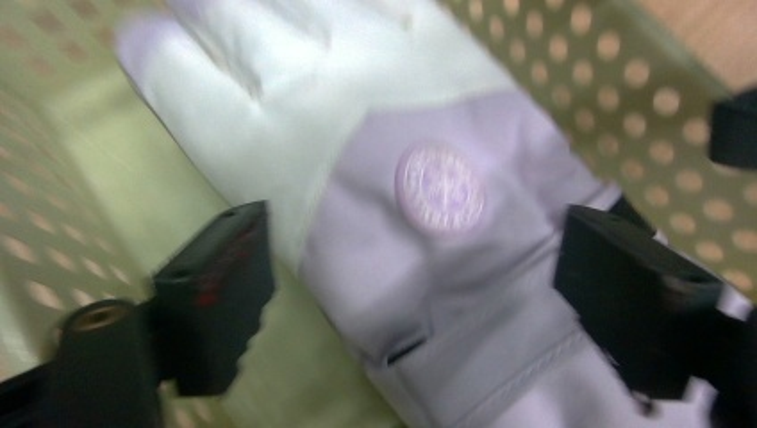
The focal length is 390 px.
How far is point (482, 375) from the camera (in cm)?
10.7
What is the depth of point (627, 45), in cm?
14.3
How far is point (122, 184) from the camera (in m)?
0.178
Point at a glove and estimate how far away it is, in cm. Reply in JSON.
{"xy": [429, 223], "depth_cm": 11.4}
